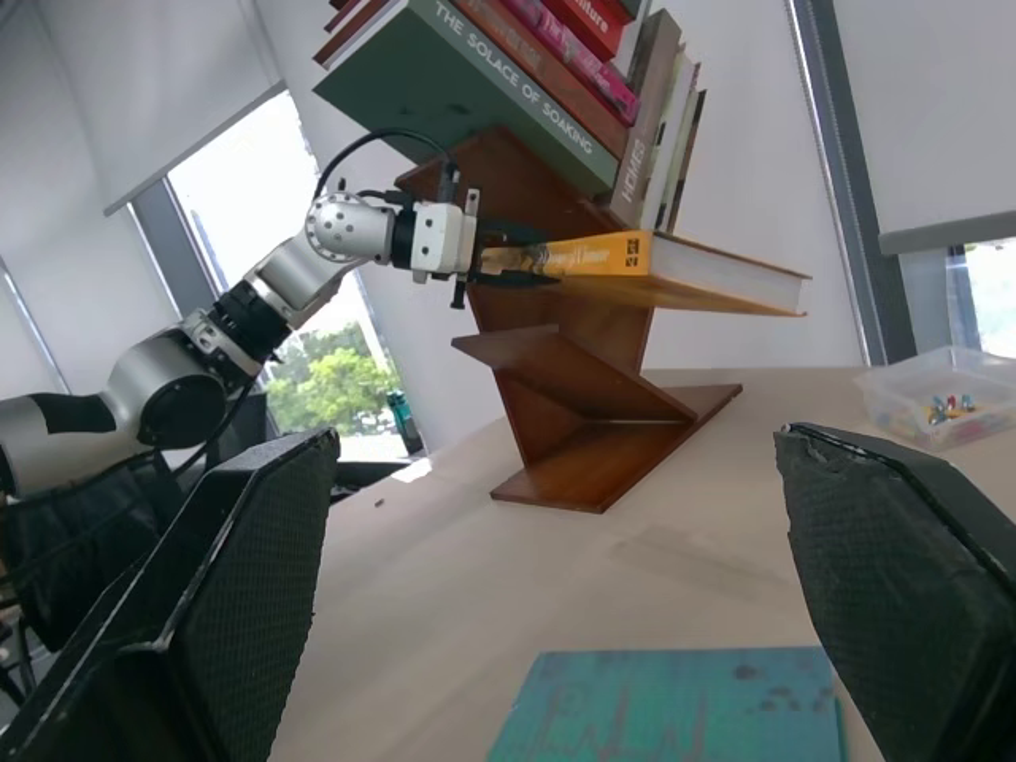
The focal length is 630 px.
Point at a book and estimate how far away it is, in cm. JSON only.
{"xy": [658, 269], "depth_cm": 37.9}
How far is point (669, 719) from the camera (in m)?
0.285
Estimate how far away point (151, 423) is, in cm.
44.4
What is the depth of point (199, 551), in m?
0.065
